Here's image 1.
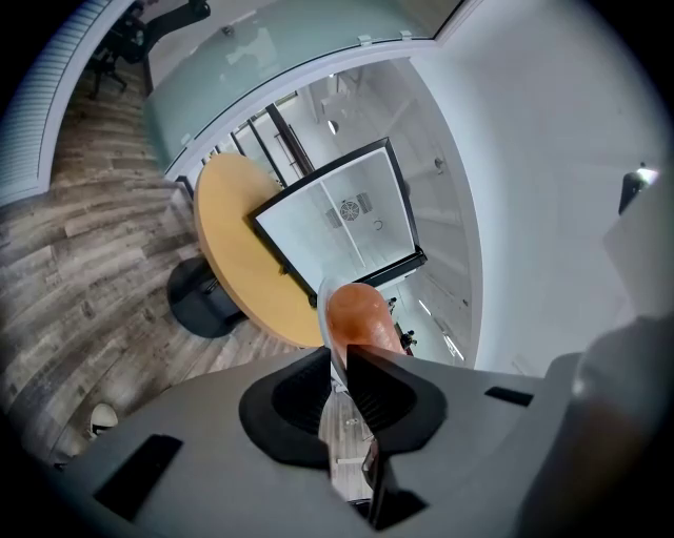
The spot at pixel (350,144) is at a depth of 337cm.
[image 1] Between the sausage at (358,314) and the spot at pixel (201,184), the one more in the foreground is the sausage at (358,314).
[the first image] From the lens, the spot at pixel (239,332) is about 92cm away.
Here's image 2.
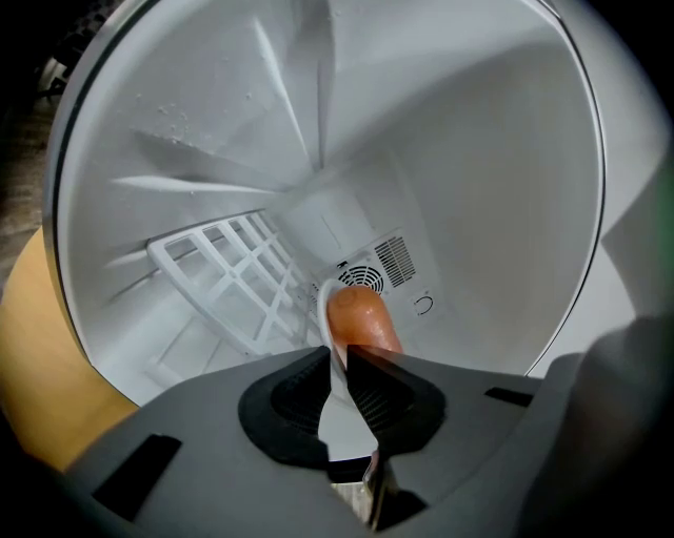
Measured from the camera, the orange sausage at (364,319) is 11cm away.
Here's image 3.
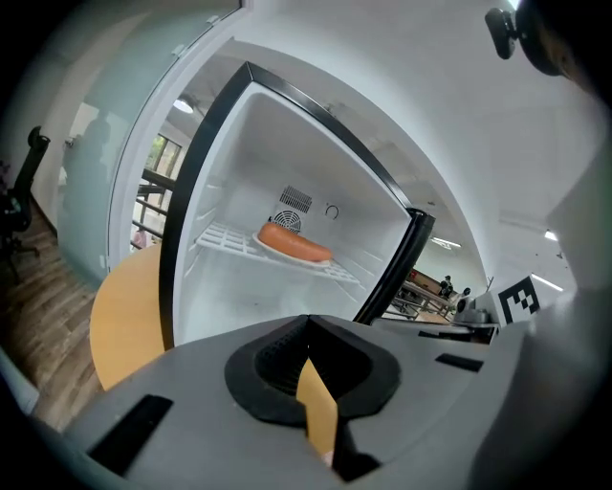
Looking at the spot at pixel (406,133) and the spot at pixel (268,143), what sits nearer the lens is the spot at pixel (268,143).
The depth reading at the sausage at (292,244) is 24cm.
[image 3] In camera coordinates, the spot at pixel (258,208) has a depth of 33cm.
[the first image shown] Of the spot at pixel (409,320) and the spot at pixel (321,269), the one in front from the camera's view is the spot at pixel (321,269).
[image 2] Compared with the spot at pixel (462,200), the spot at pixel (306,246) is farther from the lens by 10cm.
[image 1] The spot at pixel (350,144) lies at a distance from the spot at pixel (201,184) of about 428cm.
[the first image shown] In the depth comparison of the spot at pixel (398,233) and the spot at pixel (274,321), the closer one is the spot at pixel (274,321).
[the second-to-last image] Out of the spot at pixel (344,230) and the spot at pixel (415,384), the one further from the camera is the spot at pixel (344,230).
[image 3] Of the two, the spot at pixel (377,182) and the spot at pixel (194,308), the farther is the spot at pixel (194,308).
